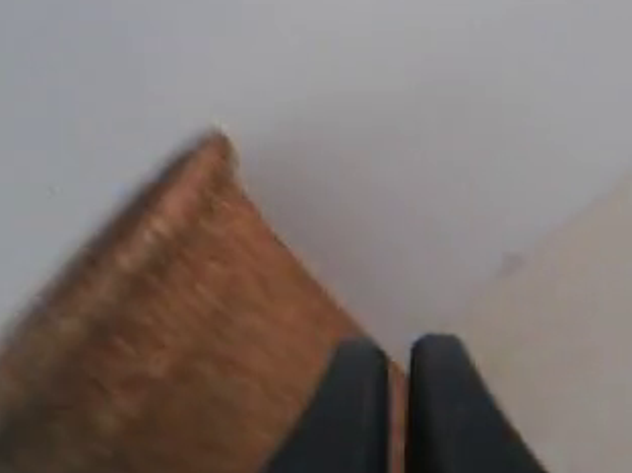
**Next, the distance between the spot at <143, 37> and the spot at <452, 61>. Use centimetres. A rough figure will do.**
21 cm

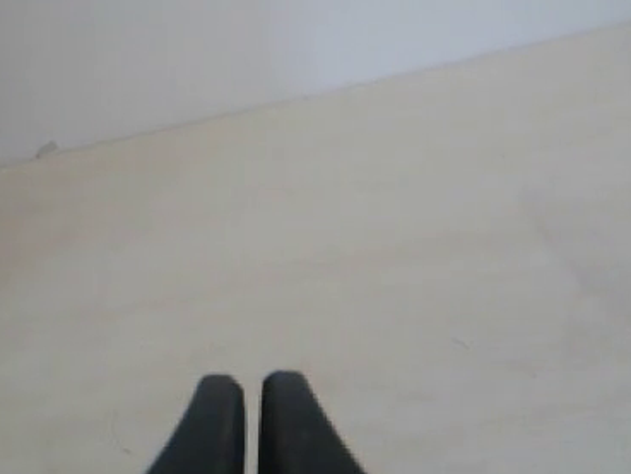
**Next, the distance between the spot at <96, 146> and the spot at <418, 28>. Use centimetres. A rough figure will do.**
29 cm

